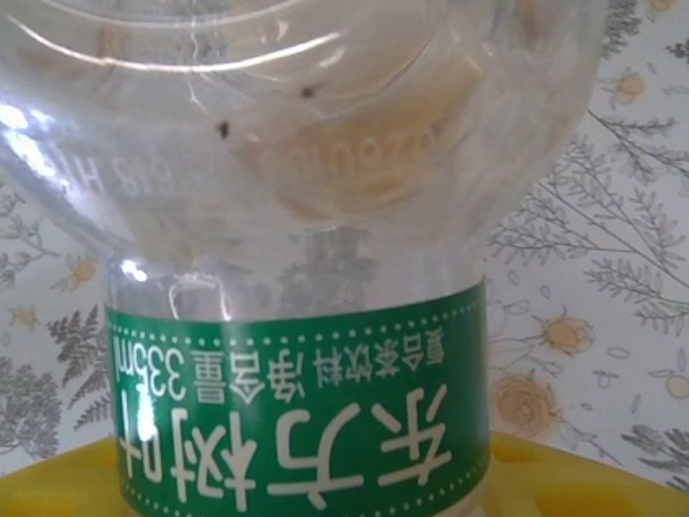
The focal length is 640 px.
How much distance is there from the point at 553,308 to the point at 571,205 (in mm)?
52

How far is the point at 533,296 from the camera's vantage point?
0.302 m

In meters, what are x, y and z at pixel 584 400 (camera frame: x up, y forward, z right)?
(-0.061, 0.283, 0.102)

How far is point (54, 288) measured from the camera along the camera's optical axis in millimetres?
367

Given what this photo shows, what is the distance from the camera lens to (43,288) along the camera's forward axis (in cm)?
36.9

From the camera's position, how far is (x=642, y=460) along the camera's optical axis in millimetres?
271

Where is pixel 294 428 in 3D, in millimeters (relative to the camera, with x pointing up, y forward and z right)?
(-11, 42, -3)

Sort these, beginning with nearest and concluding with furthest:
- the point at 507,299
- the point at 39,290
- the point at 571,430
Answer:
1. the point at 571,430
2. the point at 507,299
3. the point at 39,290

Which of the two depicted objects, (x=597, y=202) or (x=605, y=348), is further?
(x=597, y=202)

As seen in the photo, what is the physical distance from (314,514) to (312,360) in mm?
10

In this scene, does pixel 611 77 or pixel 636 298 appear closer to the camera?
pixel 636 298

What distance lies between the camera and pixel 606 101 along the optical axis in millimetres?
326

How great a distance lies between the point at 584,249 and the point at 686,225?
0.046 m

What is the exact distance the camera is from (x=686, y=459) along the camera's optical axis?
0.877 feet

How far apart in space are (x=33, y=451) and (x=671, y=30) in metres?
0.403

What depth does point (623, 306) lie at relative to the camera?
0.958ft

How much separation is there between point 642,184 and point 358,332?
0.993 feet

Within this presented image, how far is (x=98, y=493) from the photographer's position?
0.072m

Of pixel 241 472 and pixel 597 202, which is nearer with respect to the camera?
pixel 241 472

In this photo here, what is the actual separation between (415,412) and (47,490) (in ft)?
0.159

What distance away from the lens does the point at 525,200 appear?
12.52 inches

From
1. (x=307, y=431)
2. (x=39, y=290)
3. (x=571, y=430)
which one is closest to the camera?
(x=307, y=431)

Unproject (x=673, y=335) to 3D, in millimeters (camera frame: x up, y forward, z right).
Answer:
(-33, 283, 141)
